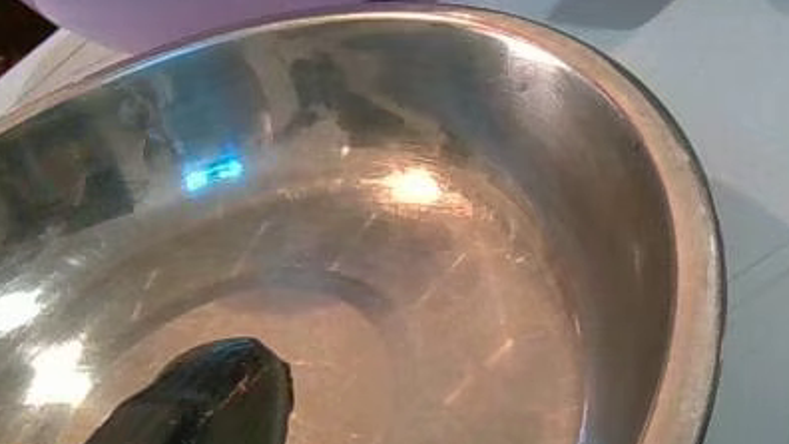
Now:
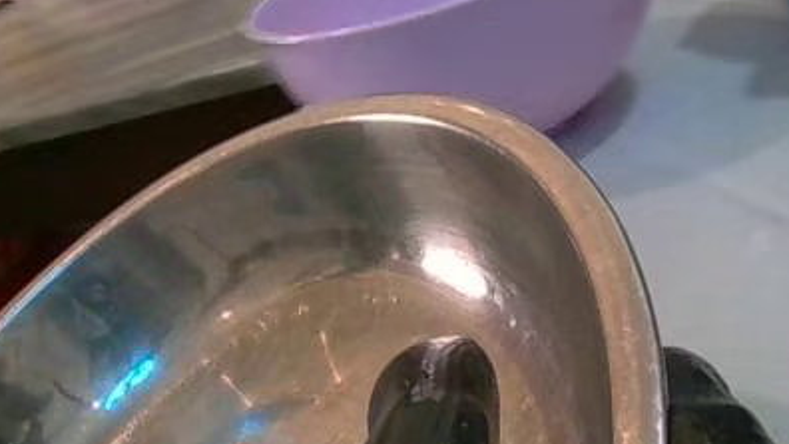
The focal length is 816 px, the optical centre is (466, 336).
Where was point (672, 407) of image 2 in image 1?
on the gripper
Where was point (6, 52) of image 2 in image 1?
out of view
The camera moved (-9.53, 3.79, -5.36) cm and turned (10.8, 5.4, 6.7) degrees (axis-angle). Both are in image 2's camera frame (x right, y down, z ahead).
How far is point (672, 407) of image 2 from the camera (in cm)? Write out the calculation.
In image 1: it moves with the camera, so can't triangulate
Depth by eye ≈ 7.8 cm
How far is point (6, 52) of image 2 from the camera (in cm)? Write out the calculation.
In image 1: out of view, so can't triangulate
Depth by eye ≈ 75.4 cm
